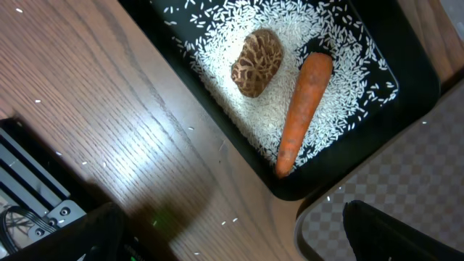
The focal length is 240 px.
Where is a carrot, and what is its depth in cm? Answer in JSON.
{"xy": [316, 69], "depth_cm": 22.1}
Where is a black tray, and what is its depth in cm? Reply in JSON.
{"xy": [315, 177], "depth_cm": 26.2}
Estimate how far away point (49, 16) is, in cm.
23.3
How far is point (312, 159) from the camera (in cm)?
27.0
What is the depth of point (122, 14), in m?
0.233
